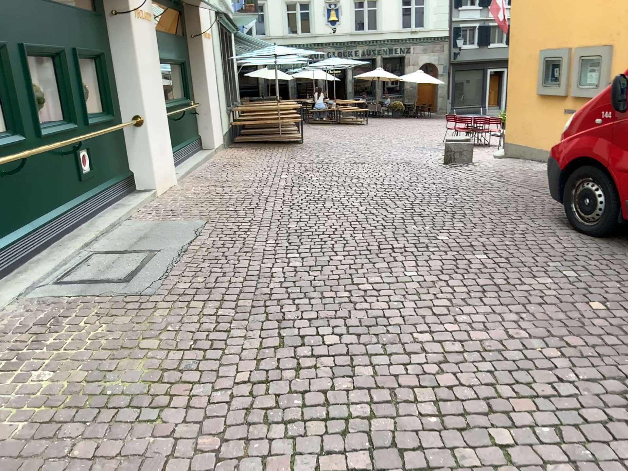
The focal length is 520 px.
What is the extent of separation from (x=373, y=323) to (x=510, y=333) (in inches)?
31.0

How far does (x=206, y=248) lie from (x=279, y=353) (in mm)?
2003

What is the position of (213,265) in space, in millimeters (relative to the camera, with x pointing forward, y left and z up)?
(4262, 778, -238)

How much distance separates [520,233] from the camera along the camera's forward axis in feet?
15.7

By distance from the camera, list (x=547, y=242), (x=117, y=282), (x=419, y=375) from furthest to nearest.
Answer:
(x=547, y=242) > (x=117, y=282) > (x=419, y=375)

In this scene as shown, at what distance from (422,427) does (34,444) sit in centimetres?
165

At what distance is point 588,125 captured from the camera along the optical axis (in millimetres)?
4520

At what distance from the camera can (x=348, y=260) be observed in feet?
14.0

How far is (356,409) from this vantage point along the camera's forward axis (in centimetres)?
238

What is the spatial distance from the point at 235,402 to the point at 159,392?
15.6 inches

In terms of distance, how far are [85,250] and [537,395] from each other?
3.83 meters

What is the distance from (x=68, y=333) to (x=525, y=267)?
3222mm

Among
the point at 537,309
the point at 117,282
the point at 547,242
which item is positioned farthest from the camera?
the point at 547,242

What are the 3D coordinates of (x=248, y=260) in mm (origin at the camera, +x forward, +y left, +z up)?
(4352, 508, -202)

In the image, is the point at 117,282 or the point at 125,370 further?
the point at 117,282

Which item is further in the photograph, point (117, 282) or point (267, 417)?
point (117, 282)

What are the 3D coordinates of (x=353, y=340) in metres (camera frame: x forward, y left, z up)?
(2.99, -0.25, -0.60)

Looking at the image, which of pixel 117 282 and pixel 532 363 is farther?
pixel 117 282

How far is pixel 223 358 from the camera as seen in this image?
287 cm

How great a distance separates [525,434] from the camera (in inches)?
85.6

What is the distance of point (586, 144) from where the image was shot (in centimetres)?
452

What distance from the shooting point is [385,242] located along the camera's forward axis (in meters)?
4.65

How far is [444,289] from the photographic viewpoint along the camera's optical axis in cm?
363
